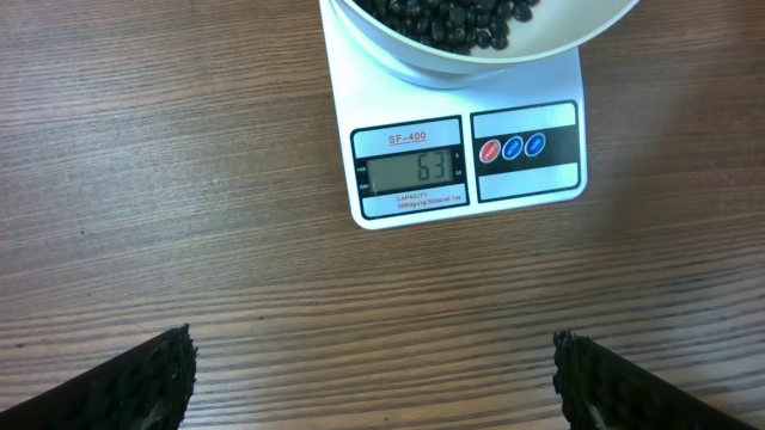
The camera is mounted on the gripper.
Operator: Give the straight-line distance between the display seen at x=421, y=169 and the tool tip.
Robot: Around 15.8 centimetres
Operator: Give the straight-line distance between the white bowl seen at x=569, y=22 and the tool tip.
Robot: Around 18.3 centimetres
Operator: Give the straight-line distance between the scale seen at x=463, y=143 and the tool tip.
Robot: Around 16.9 centimetres
